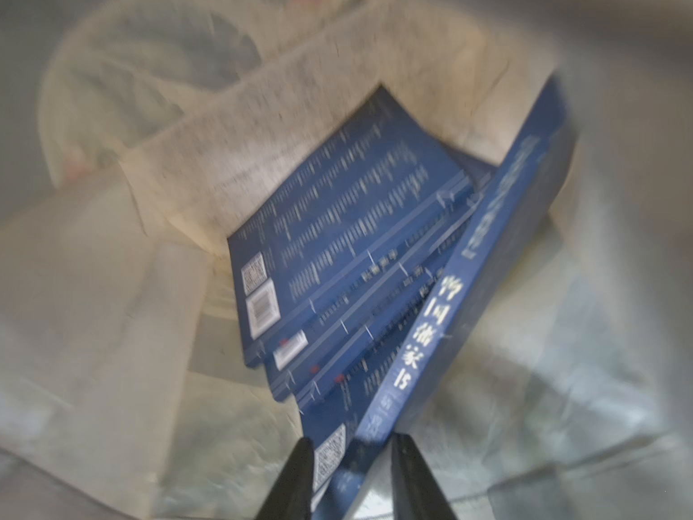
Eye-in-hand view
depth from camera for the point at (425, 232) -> 15.6 centimetres.
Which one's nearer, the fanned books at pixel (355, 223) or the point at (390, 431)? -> The point at (390, 431).
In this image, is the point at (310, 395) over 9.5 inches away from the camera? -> No.
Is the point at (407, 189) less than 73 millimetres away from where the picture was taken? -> No.
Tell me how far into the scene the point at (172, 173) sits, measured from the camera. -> 20.7 centimetres.
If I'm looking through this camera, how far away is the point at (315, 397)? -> 16.5 centimetres.
